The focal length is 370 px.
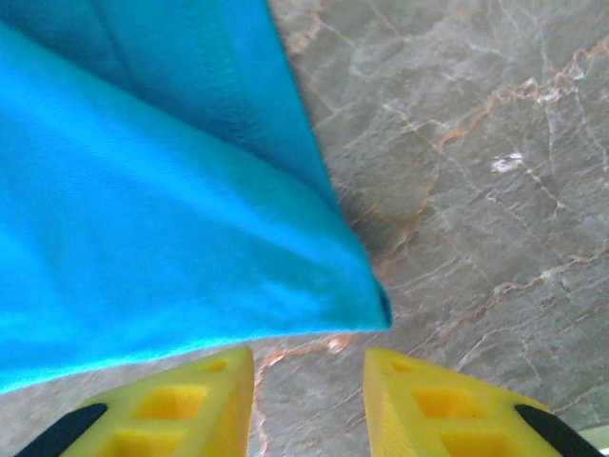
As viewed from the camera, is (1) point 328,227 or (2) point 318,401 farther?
(2) point 318,401

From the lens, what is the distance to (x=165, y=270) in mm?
120

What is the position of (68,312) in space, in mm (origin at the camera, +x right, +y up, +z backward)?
(-84, -31, -129)

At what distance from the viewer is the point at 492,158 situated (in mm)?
99

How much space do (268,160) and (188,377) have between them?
60 millimetres

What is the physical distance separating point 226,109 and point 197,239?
4.0 centimetres

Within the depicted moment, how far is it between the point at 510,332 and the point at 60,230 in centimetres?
15.1

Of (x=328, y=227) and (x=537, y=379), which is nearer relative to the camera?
(x=328, y=227)

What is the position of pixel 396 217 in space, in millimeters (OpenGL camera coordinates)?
(26, 2, -110)

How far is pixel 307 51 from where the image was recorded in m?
0.093

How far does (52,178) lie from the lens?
111mm

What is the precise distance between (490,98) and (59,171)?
0.122 meters

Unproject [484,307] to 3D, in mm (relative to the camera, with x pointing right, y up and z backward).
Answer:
(57, -27, -120)

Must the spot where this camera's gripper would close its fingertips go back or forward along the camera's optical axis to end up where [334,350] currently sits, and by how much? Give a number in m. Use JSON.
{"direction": "forward", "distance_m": 0.042}

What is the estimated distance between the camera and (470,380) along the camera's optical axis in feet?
0.235

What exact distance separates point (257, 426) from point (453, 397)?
115 mm

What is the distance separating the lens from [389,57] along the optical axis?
91 mm

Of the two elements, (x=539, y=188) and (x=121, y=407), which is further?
(x=539, y=188)

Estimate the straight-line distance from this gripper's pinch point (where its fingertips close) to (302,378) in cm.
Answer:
5.6

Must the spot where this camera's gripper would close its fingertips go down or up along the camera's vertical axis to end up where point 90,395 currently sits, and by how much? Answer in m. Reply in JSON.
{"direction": "down", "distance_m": 0.040}

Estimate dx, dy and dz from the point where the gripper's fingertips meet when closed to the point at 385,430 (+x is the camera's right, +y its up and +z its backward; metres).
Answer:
(0.014, -0.004, 0.023)

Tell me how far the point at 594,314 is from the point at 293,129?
110 mm

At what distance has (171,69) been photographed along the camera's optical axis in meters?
0.098

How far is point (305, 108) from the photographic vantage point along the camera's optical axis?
0.099 m

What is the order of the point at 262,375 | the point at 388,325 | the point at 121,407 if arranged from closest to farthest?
the point at 121,407, the point at 388,325, the point at 262,375

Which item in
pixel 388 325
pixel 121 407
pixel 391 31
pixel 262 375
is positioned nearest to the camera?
pixel 121 407

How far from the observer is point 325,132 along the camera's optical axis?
101mm
